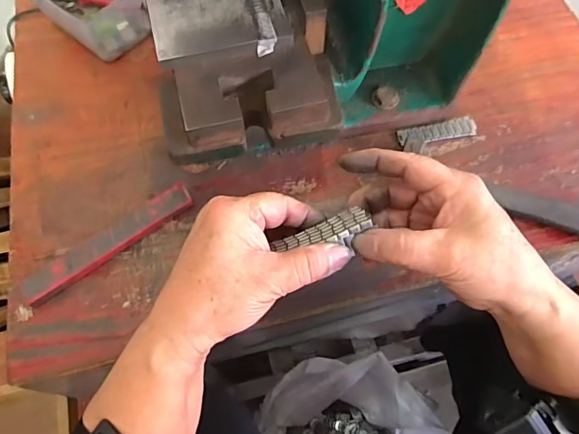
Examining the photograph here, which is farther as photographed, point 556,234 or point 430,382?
point 430,382

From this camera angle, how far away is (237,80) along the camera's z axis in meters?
0.337

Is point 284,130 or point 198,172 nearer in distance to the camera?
point 284,130

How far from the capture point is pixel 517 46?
0.480 meters

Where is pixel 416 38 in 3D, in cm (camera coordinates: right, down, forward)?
(11.6, -16.3, 41.6)

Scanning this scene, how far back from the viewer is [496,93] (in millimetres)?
452

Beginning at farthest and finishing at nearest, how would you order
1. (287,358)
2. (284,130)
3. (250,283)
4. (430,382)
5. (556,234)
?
(430,382)
(287,358)
(556,234)
(284,130)
(250,283)

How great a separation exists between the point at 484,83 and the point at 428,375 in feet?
2.471

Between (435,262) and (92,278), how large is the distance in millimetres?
275

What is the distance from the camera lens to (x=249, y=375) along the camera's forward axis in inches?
42.24

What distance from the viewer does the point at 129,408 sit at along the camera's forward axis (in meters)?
0.235

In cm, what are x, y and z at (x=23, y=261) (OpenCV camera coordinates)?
(-22.1, 3.7, 37.7)

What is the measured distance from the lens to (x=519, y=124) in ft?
1.424

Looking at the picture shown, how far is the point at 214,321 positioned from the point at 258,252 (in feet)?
0.144

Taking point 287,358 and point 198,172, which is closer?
point 198,172

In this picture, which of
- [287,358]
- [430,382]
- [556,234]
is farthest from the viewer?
[430,382]

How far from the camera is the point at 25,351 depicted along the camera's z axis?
348mm

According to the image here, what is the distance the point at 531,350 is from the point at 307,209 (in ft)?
0.529

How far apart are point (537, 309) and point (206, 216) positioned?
19.2 cm

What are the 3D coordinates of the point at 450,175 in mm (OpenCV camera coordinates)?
(92, -24, 261)

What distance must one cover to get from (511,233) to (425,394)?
882mm

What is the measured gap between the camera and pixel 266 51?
34.1 cm

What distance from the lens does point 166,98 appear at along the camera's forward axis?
334 millimetres
